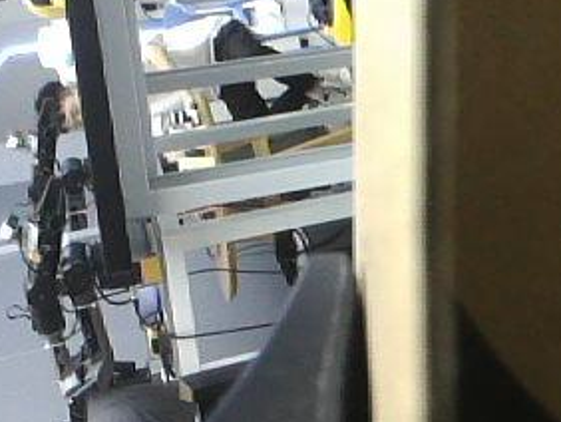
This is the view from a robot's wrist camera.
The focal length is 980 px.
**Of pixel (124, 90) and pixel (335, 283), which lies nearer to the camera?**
Pixel (335, 283).

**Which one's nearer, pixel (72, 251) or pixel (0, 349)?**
Pixel (72, 251).

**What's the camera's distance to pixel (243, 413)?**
0.09 m.

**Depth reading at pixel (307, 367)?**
0.09 m.

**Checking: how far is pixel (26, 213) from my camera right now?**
1.92 m.

